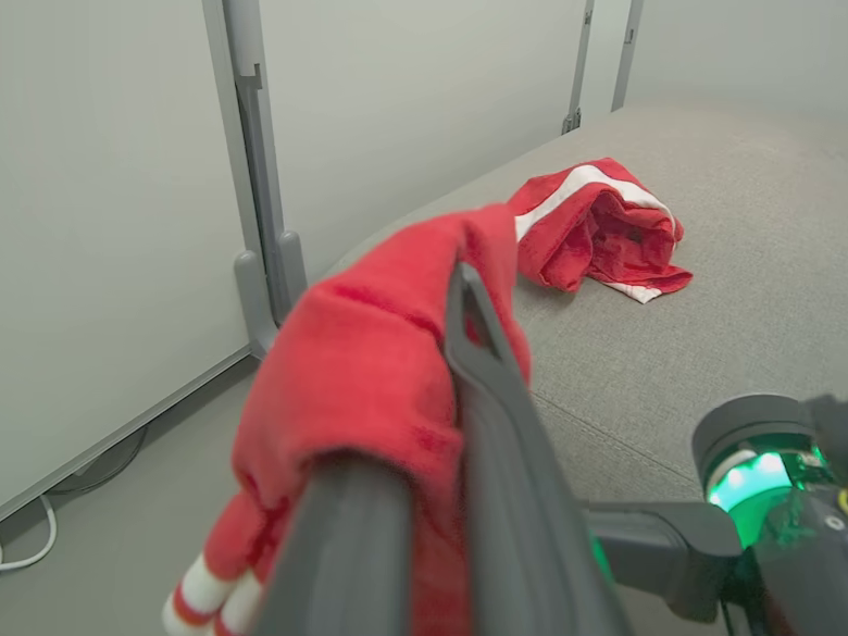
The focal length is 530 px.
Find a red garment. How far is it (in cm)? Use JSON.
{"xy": [597, 228], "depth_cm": 49.8}
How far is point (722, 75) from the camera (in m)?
1.34
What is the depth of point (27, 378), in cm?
57.7
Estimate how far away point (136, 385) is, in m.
0.70
